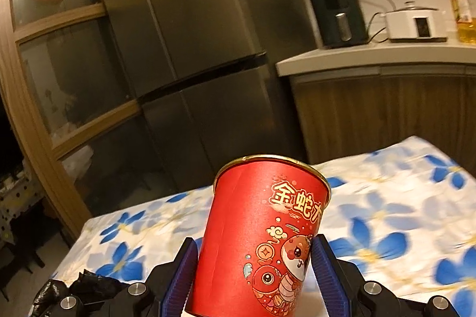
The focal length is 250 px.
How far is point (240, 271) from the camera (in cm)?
9.4
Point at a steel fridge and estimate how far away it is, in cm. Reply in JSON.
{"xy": [193, 45], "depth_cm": 75.2}
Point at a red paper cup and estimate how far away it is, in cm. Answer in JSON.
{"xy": [257, 243], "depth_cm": 9.9}
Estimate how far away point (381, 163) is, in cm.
38.6
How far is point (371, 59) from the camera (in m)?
0.620
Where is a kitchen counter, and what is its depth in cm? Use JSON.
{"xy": [410, 57], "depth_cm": 54.7}
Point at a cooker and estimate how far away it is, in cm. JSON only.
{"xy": [416, 23], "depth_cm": 62.4}
